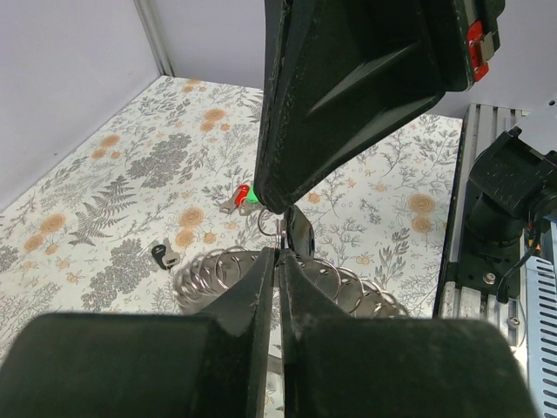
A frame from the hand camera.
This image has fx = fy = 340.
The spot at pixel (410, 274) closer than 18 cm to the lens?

no

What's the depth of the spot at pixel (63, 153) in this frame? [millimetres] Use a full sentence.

The spot at pixel (63, 153) is at a depth of 683 mm.

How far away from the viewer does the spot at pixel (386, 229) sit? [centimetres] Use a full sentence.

The z-distance from the camera to the spot at pixel (386, 229) is 48.8 cm.

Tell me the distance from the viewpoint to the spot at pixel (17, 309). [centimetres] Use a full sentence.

The spot at pixel (17, 309) is at a depth of 45.9 cm.

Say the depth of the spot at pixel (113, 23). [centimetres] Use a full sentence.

In this image, the depth of the spot at pixel (113, 23) is roughly 72.3 cm.

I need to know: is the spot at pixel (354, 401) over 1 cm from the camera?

yes

